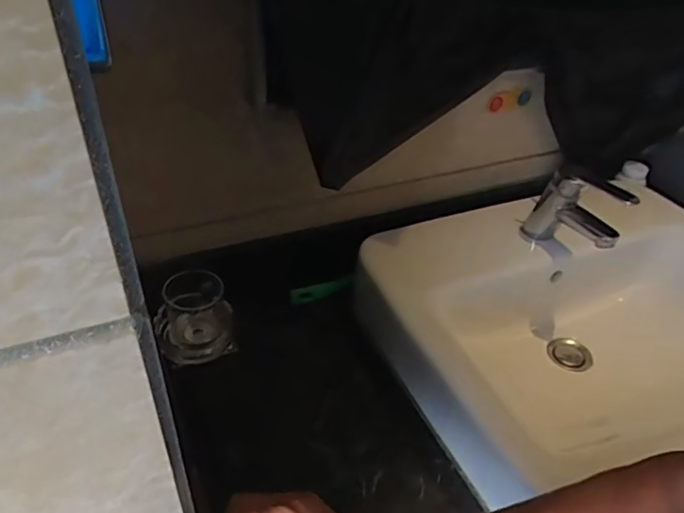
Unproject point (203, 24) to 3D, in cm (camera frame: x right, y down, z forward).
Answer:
(-14.8, -24.8, 57.2)

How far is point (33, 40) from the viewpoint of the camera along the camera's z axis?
0.11 meters

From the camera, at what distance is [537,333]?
2.705 ft

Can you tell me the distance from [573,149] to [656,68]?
0.15 m

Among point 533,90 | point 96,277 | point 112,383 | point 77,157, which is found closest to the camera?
point 77,157

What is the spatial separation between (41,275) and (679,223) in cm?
90.3

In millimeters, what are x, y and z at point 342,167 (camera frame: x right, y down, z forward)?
(-1, -104, 636)

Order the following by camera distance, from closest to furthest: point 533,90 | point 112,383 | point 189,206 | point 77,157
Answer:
point 77,157
point 112,383
point 189,206
point 533,90

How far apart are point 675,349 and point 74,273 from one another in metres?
0.82

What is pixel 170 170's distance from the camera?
655 mm

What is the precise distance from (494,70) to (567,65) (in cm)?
10.6

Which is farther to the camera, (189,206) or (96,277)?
(189,206)

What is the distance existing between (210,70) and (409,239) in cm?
35.3

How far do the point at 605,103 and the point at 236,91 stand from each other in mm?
535

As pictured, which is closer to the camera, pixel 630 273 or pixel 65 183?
pixel 65 183

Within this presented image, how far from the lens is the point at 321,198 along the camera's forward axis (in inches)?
30.35

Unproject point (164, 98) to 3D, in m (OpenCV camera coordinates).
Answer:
(-0.201, -0.179, 0.604)

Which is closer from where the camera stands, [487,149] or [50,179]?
[50,179]

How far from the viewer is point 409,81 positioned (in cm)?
67.1

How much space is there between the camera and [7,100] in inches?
4.65

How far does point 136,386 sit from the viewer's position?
0.19 metres

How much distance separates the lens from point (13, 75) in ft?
0.38

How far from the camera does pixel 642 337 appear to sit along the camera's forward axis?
0.79 m
